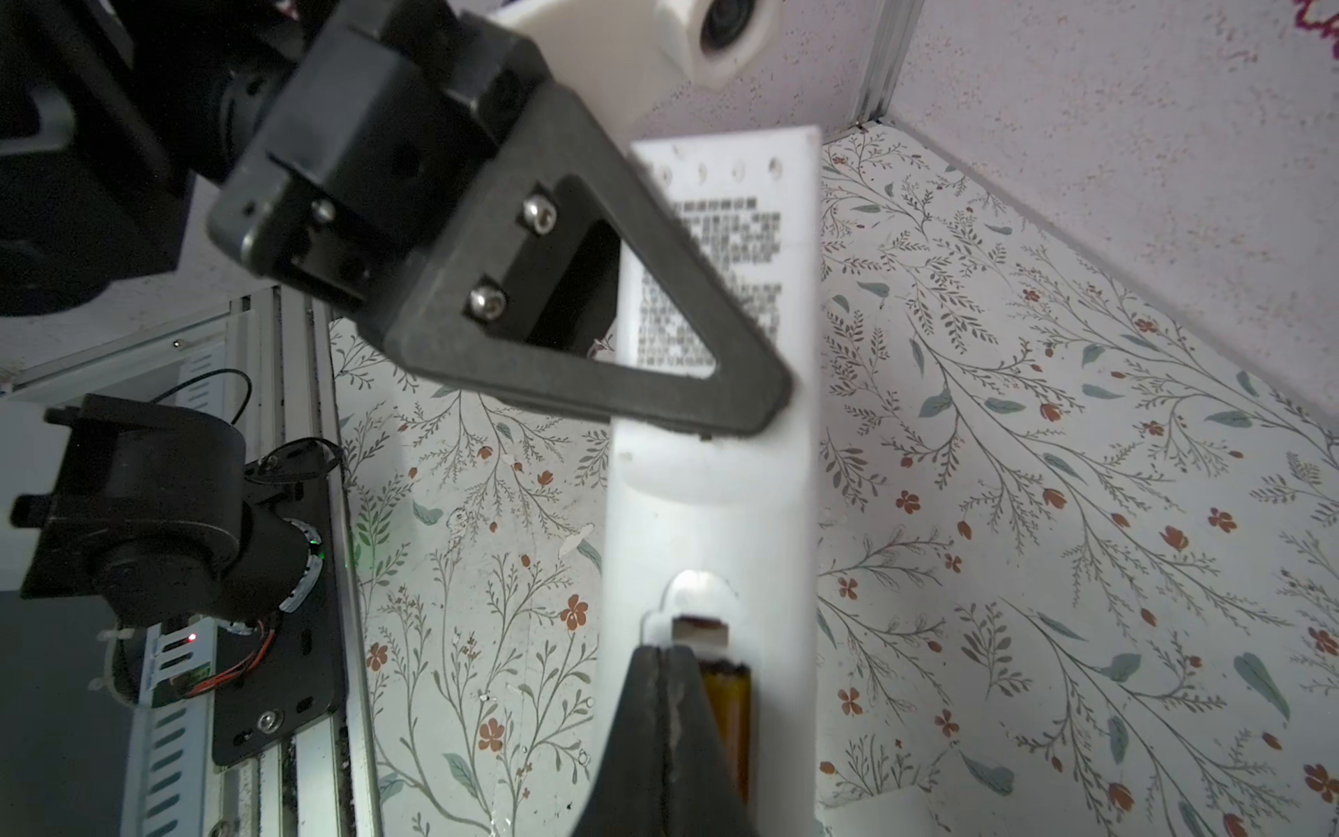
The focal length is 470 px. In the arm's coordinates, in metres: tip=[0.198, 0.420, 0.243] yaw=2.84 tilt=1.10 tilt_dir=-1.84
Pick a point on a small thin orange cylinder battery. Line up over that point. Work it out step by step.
Small thin orange cylinder battery: pixel (731, 713)
Going straight down, the gripper lands at: (685, 736)
Error right in the picture ≈ 0.014 m
Error up in the picture ≈ -0.006 m (as if seen from straight overhead; perspective puts the point's pixel above the landing spot)
Picture right, in the arm's axes = (cos(yaw), sin(yaw)) = (cos(2.84), sin(2.84)) = (-0.955, 0.297)
Picture up, in the arm's axes = (-sin(yaw), cos(yaw)) = (-0.297, -0.955)
Move = error right · picture right + error up · picture up = 0.014 · (-0.955, 0.297) + (-0.006) · (-0.297, -0.955) = (-0.012, 0.010) m
Goal = tip + move = (0.198, 0.420) + (-0.012, 0.010) = (0.186, 0.430) m
Length of the move = √((-0.012)² + 0.010²) = 0.016 m
Lined up before moving (within 0.02 m)? 0.016 < 0.02, so yes
